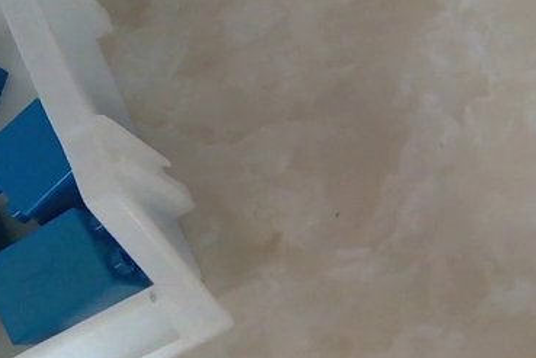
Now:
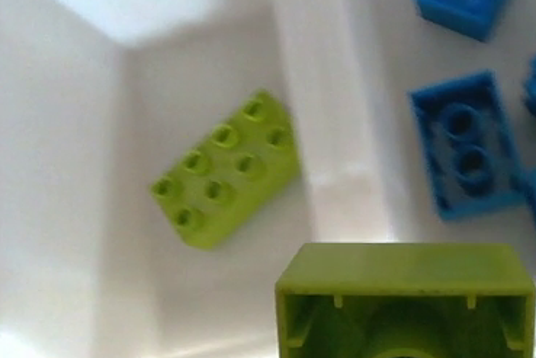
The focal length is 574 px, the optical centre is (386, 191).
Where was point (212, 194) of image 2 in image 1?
out of view
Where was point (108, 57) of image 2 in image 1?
out of view
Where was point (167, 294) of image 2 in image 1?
out of view
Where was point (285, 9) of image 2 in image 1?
out of view
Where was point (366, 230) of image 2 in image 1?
out of view
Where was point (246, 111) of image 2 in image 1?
out of view
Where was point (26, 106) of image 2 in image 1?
out of view
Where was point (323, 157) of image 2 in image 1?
out of view
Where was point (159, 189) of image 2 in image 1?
out of view
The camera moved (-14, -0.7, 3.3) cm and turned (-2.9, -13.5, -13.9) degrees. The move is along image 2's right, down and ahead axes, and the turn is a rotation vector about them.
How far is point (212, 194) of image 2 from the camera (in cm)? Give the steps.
In image 1: out of view, so can't triangulate
Depth ≈ 22.6 cm
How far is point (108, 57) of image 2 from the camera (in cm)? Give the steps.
In image 1: out of view, so can't triangulate
Depth ≈ 25.5 cm
